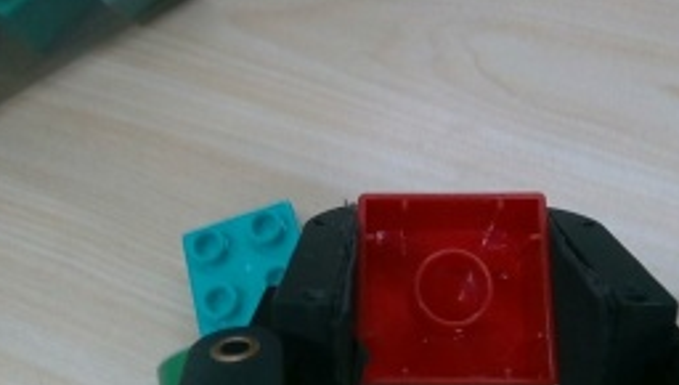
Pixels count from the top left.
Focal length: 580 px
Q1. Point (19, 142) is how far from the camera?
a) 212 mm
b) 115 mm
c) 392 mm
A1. a

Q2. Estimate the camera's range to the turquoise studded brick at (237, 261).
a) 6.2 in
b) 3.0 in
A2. a

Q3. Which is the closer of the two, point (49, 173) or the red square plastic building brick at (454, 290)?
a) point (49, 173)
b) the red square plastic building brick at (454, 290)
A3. b

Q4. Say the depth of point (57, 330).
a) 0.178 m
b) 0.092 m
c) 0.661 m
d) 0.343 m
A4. a

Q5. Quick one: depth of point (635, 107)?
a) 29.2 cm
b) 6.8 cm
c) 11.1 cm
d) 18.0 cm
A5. d

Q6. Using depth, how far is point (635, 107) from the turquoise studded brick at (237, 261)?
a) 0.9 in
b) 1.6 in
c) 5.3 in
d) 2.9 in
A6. c

